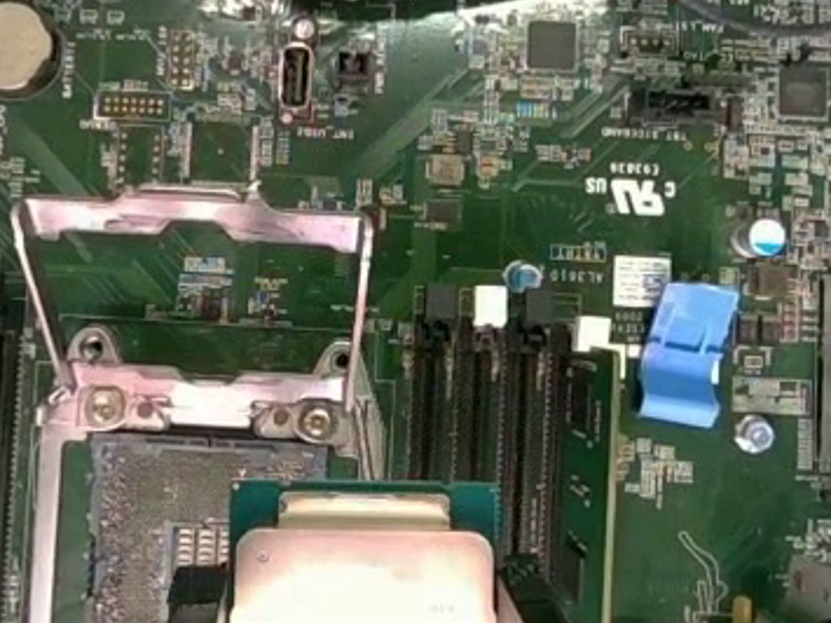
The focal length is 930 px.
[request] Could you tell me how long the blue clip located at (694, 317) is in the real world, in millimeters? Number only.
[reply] 30
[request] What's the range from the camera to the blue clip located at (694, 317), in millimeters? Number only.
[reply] 202
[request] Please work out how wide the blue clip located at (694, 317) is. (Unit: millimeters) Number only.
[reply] 16
